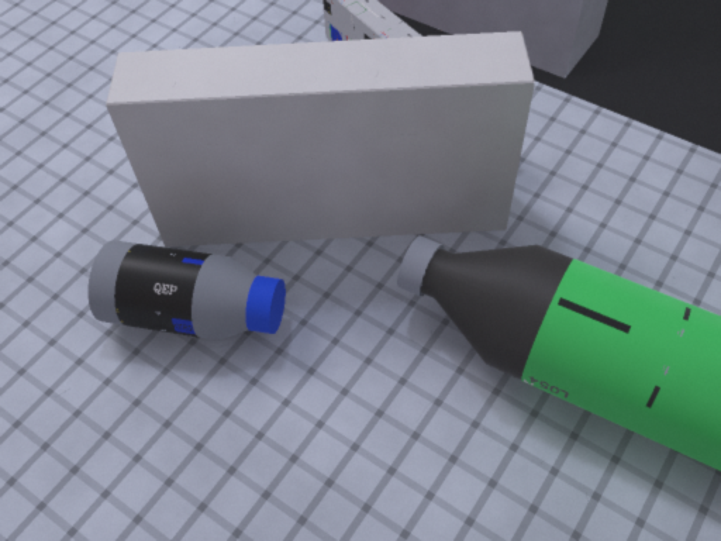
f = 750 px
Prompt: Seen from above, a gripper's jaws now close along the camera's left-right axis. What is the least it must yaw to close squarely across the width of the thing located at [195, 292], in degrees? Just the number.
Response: 75

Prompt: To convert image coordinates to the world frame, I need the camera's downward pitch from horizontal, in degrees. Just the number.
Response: 55

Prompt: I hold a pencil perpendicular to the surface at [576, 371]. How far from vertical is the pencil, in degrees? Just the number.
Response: 63

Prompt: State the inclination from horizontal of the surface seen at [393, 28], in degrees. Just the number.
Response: 0

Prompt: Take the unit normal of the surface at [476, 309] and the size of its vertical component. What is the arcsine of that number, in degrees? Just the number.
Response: 33

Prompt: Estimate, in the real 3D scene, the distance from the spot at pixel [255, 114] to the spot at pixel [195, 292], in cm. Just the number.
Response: 10

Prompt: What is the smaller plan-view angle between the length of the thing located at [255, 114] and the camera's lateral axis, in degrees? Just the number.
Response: 2

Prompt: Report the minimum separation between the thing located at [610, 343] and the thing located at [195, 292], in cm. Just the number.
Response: 6

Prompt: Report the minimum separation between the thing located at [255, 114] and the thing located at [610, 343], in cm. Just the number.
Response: 3

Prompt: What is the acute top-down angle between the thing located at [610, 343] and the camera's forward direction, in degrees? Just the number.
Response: 58

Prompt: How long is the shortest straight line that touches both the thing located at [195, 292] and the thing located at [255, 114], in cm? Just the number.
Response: 2

